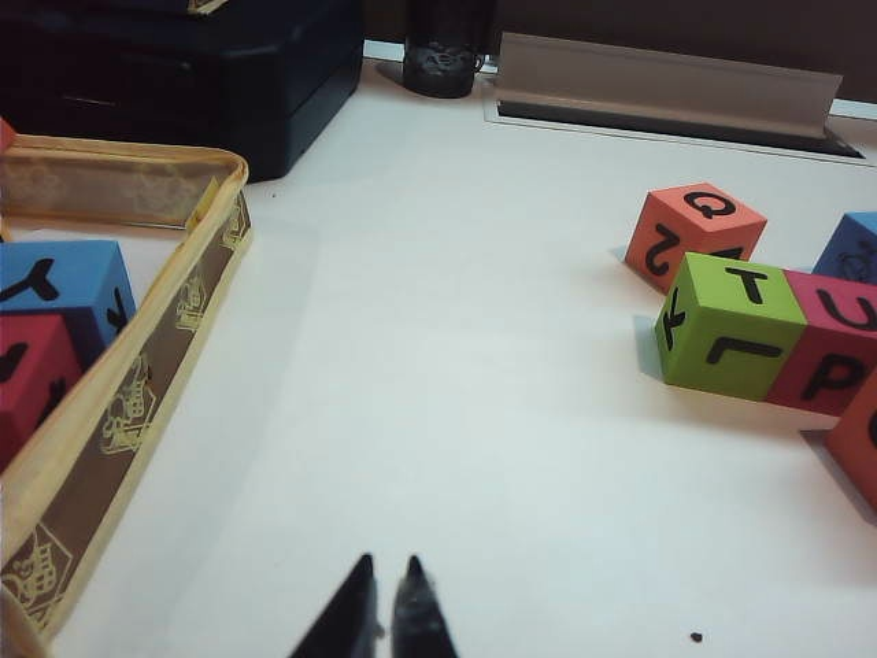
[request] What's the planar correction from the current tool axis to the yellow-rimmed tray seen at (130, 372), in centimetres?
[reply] left 11.0 cm and down 4.6 cm
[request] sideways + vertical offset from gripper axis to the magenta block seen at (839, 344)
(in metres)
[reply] right 0.187 m and down 0.066 m
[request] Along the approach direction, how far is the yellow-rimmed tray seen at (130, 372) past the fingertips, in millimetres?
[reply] 129 mm
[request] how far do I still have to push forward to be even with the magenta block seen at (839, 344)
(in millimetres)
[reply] 187 mm
